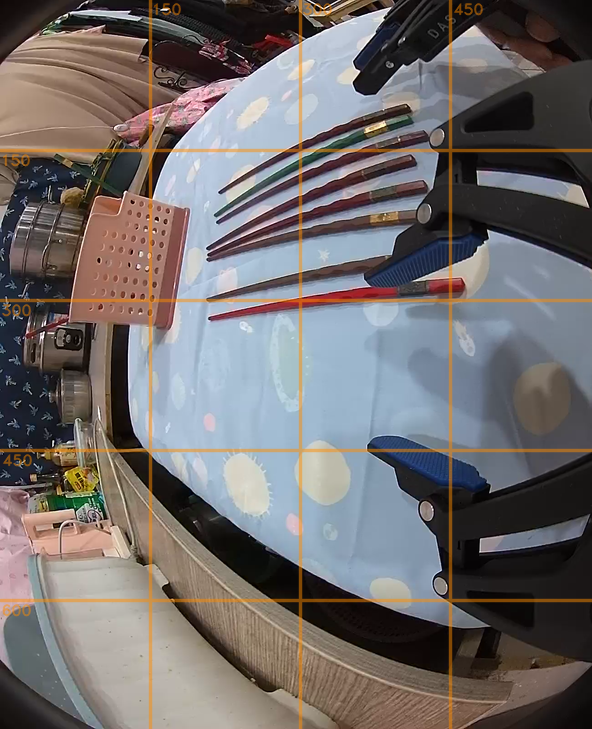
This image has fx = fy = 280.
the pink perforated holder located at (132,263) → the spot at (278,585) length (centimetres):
64.1
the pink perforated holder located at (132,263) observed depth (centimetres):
30.2
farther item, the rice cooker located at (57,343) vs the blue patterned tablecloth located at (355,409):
rice cooker
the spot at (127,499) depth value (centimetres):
34.5
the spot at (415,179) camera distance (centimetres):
14.2
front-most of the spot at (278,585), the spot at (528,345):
spot at (528,345)
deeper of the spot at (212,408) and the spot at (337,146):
spot at (212,408)
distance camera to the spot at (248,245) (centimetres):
24.4
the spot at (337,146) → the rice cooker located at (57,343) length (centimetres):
95.1
